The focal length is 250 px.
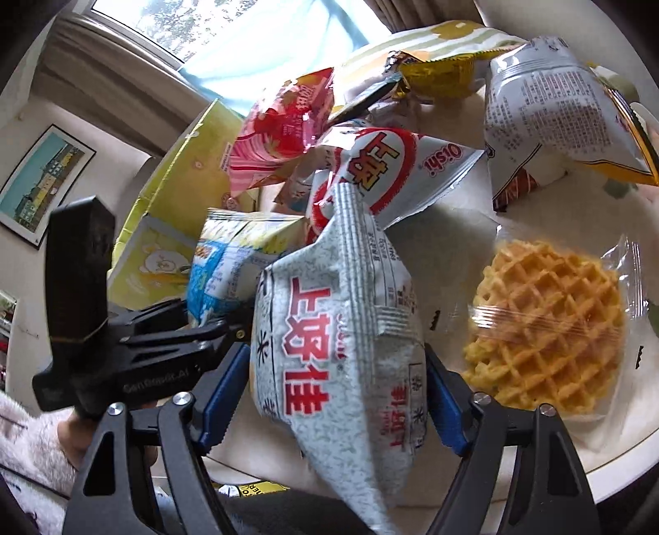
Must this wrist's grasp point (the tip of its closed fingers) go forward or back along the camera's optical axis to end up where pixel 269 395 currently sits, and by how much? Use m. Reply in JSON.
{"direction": "back", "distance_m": 0.052}

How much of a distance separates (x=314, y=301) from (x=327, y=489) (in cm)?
12.2

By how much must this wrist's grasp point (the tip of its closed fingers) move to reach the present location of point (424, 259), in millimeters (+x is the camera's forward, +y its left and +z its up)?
(13, -55, 49)

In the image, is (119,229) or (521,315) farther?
(119,229)

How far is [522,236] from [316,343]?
12.5 centimetres

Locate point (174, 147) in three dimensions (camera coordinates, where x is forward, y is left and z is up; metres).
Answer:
(0.330, 0.267, 0.229)

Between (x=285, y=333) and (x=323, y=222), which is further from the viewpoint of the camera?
(x=323, y=222)

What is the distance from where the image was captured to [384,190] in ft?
0.37

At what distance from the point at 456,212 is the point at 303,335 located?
0.408 feet

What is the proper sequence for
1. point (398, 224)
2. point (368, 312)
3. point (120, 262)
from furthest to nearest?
point (120, 262) > point (398, 224) > point (368, 312)

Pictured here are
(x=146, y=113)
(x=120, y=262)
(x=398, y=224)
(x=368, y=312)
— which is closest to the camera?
(x=368, y=312)

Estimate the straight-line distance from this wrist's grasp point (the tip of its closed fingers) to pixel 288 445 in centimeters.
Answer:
7.9

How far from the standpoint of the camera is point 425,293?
134 millimetres

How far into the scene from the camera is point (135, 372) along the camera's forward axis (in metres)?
0.09

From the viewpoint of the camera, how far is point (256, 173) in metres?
0.18

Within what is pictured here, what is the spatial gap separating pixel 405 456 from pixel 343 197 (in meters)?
0.10

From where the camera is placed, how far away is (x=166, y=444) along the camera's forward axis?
47 millimetres

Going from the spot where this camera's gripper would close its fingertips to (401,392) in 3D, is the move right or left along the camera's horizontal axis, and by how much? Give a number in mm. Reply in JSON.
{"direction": "right", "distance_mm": 21}

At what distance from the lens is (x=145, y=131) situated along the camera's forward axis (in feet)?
3.50

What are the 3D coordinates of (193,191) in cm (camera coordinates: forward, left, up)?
(20.4, 12.9, 8.5)

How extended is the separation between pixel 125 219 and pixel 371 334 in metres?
1.59

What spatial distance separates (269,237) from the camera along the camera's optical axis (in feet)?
0.39

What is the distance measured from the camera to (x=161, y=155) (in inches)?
48.80

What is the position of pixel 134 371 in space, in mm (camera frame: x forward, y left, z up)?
(89, 95, -43)

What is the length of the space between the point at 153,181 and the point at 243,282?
0.45 m

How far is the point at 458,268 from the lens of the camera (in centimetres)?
12.6

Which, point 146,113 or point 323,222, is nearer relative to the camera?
point 323,222
